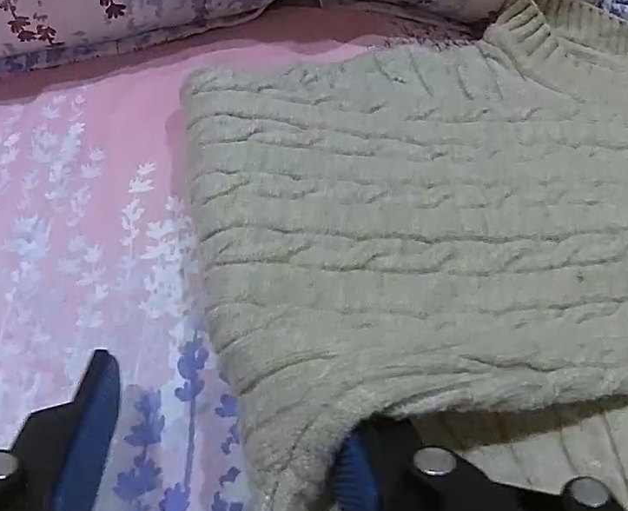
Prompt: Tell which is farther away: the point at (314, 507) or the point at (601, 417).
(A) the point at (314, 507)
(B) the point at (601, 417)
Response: B

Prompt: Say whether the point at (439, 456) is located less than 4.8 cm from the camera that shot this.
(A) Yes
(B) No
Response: B

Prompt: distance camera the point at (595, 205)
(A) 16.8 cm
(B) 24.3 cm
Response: A

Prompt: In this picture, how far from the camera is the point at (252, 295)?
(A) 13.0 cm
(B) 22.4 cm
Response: A

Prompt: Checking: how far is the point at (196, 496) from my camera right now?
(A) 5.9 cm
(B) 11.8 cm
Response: B

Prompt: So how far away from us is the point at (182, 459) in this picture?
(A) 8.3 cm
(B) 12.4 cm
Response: B

